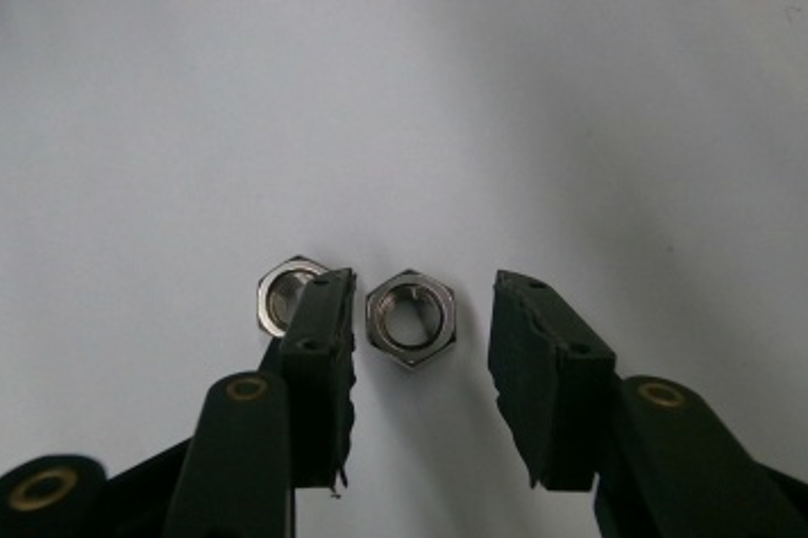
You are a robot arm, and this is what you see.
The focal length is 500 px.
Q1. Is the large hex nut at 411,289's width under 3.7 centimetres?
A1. Yes.

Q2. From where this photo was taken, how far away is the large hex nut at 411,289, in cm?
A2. Roughly 11.2 centimetres.

